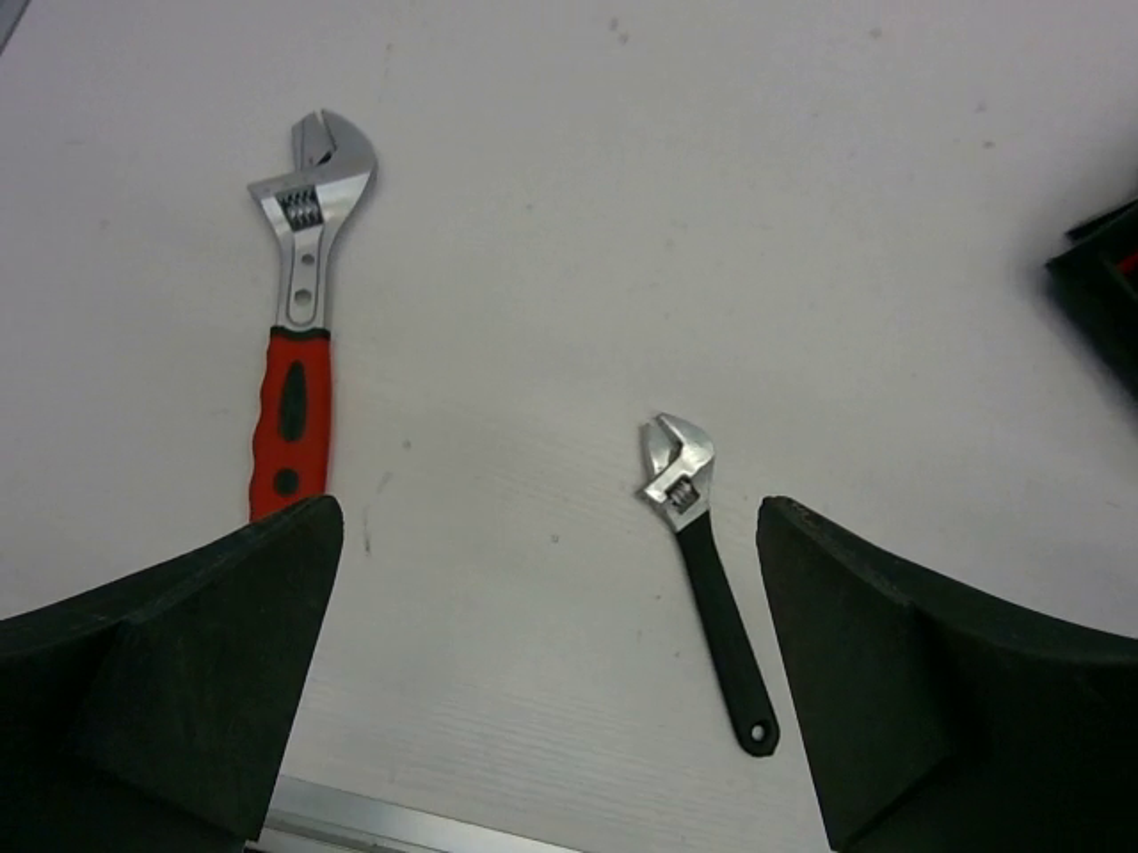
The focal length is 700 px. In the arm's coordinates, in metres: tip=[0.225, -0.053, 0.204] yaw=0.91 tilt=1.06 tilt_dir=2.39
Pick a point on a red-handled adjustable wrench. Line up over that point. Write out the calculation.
Red-handled adjustable wrench: at (292, 338)
Where the gripper would land: (496, 537)
Error right in the image ≈ -0.104 m
Error up in the image ≈ 0.099 m
Image right, in the arm's axes = (cos(yaw), sin(yaw)) = (cos(0.91), sin(0.91)) = (0.614, 0.790)
Image up, in the arm's axes = (-sin(yaw), cos(yaw)) = (-0.790, 0.614)
Move = error right × image right + error up × image up = -0.104 × (0.614, 0.790) + 0.099 × (-0.790, 0.614) = (-0.142, -0.021) m
Goal = tip + move = (0.225, -0.053) + (-0.142, -0.021) = (0.083, -0.074) m
Length of the move = √((-0.142)² + (-0.021)²) = 0.144 m
Lined up to begin with (within 0.02 m)? 0.144 ≥ 0.02, so no
